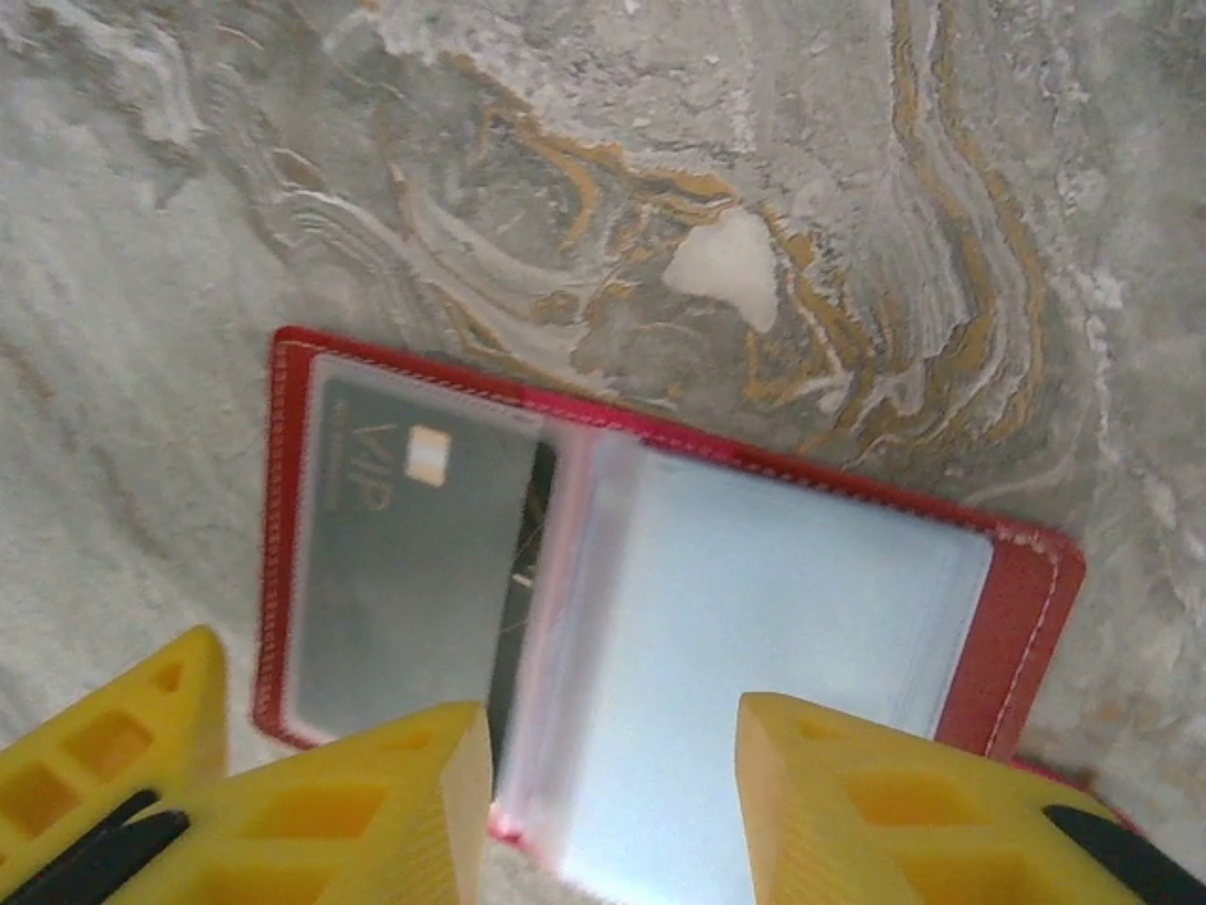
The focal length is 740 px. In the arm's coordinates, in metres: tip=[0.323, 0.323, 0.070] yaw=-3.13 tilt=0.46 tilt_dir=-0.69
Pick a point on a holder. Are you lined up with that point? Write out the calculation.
Holder: at (613, 811)
Spot straight below the gripper: (708, 598)
Offset right in the picture: about -0.022 m
Offset up in the picture: about -0.051 m
Picture right, in the arm's axes = (cos(yaw), sin(yaw)) = (cos(-3.13), sin(-3.13)) = (-1.000, -0.012)
Picture up, in the arm's axes = (-sin(yaw), cos(yaw)) = (0.012, -1.000)
Move = offset right * picture right + offset up * picture up = -0.022 * (-1.000, -0.012) + (-0.051) * (0.012, -1.000) = (0.021, 0.051) m
New position = tip + move = (0.323, 0.323) + (0.021, 0.051) = (0.344, 0.374) m
Length of the move = sqrt(0.021^2 + 0.051^2) = 0.055 m
Lined up (within 0.02 m)? 0.055 >= 0.02, so no
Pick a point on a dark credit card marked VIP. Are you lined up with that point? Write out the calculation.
Dark credit card marked VIP: at (406, 566)
Spot straight below the gripper: (708, 598)
Offset right in the picture: about -0.069 m
Offset up in the picture: about 0.000 m
Picture right, in the arm's axes = (cos(yaw), sin(yaw)) = (cos(-3.13), sin(-3.13)) = (-1.000, -0.012)
Picture up, in the arm's axes = (-sin(yaw), cos(yaw)) = (0.012, -1.000)
Move = offset right * picture right + offset up * picture up = -0.069 * (-1.000, -0.012) + 0.000 * (0.012, -1.000) = (0.069, 0.001) m
New position = tip + move = (0.323, 0.323) + (0.069, 0.001) = (0.392, 0.324) m
Length of the move = sqrt(0.069^2 + 0.001^2) = 0.069 m
Lined up (within 0.02 m)? 0.069 >= 0.02, so no
